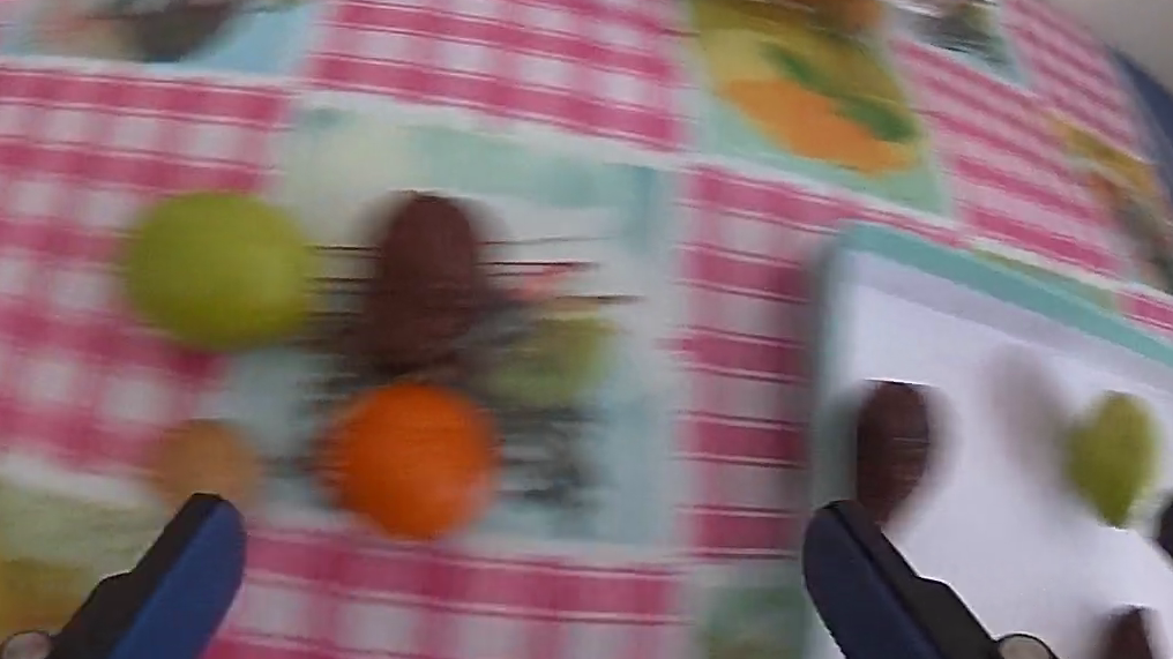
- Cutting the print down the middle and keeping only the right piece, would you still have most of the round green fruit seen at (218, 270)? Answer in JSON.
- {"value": "no"}
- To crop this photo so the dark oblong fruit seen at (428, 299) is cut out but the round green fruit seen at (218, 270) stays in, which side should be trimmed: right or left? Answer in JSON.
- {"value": "right"}
